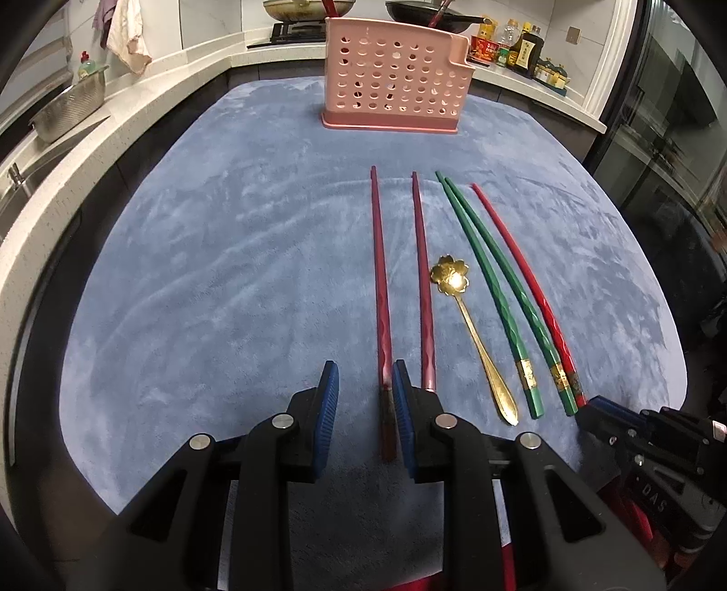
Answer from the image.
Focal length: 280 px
The gold spoon at (x=473, y=328) is how far from the camera? Use centimetres.
Roughly 17.5 cm.
Nearer to camera: the blue mat at (x=227, y=273), or the pink perforated holder at (x=395, y=87)?
The blue mat.
Assess if the surface at (x=513, y=216) is at a larger distance from the camera than the surface at (x=212, y=501).
Yes.
From the camera, how far is the surface at (x=540, y=228)? Use centimetres.
Roughly 24.0 cm.
Which is at a greater distance from the camera, the surface at (x=269, y=349) or the surface at (x=410, y=236)?
The surface at (x=410, y=236).
Is the surface at (x=347, y=419) at less than 32 cm from the camera?
Yes.
How far are the pink perforated holder at (x=395, y=87) and the surface at (x=443, y=432) from each other? Use centimetres.
Roughly 34.2 cm.
Is the surface at (x=443, y=432) less than 3 cm away from where the picture was taken?
No.
